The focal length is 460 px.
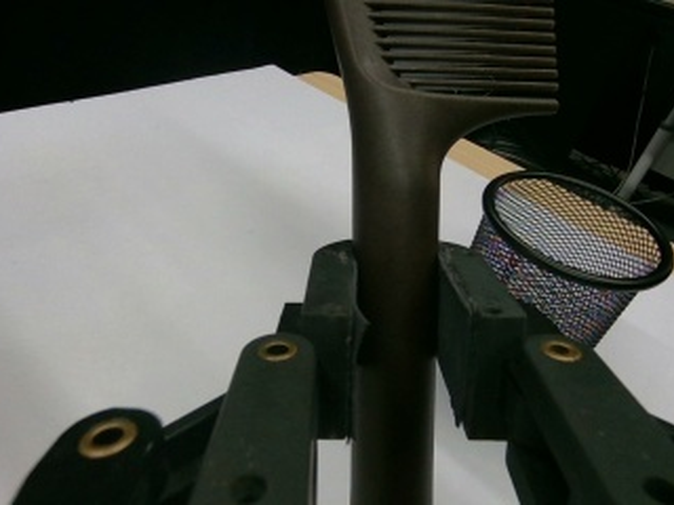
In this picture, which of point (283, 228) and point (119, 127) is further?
point (119, 127)

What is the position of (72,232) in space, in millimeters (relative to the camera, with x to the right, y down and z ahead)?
(-173, -13, 306)

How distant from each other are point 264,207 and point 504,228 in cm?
20.2

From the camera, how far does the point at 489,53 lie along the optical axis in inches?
3.06

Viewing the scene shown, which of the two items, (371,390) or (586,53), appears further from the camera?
(586,53)

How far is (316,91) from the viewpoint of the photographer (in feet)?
1.770

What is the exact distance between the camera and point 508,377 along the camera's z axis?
6.9cm

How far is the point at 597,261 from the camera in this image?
0.801 ft

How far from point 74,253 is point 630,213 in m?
0.321

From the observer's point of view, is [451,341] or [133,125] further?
[133,125]

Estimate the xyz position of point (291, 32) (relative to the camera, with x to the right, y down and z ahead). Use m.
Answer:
(-0.137, -0.672, 1.398)

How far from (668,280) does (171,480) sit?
40.2cm

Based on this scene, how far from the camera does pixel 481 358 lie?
0.226 feet

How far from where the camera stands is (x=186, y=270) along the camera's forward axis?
29.3 cm

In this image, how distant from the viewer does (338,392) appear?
0.231ft

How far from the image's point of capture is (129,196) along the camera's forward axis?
1.120 ft

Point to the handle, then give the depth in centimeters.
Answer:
(394,211), 7.5 centimeters

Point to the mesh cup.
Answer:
(573, 257)

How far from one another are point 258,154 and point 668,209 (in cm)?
190.1
